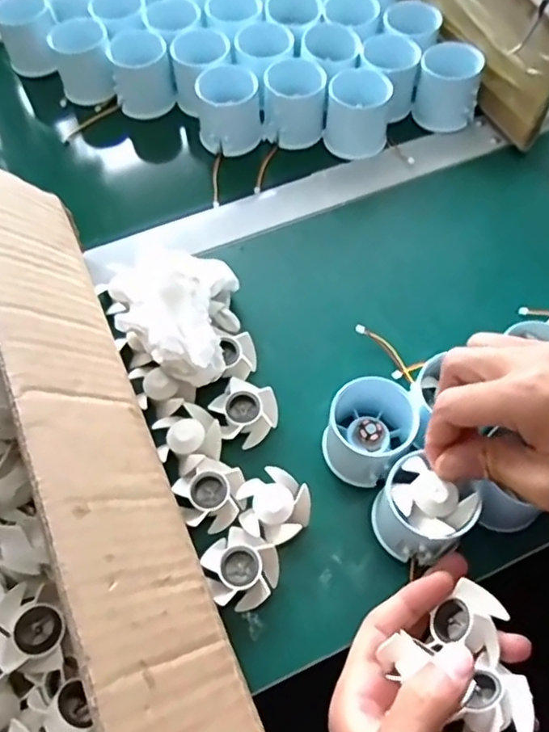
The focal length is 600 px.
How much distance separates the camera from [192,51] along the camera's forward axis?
52.7 cm

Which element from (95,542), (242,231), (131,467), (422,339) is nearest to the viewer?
(95,542)

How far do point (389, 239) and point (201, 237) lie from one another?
153 mm

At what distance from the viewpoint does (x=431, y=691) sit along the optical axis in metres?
0.25

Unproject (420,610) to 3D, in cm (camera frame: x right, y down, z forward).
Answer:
(7.6, 12.8, 31.2)

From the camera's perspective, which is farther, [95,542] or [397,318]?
[397,318]

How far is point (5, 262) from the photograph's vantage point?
32.9 cm

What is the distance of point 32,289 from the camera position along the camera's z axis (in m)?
0.33

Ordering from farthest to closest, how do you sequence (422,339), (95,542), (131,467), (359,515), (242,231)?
(242,231) → (422,339) → (359,515) → (131,467) → (95,542)

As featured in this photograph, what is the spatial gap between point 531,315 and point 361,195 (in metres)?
0.17

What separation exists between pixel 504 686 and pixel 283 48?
512 mm

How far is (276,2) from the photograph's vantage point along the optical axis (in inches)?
21.80

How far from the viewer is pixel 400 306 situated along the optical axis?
0.45 meters

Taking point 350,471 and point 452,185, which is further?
point 452,185

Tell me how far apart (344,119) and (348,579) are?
0.38m

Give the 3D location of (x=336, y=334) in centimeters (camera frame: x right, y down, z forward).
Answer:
(4.6, -2.4, 43.9)

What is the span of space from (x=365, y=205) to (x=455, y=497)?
272mm

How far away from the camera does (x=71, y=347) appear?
12.94 inches

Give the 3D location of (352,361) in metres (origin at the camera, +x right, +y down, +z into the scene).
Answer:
(0.056, -0.003, 0.427)

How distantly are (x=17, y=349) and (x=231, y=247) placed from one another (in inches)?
8.53

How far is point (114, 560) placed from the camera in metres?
0.26

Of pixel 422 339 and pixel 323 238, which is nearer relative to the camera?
pixel 422 339

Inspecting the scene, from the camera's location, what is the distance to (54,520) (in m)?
0.25
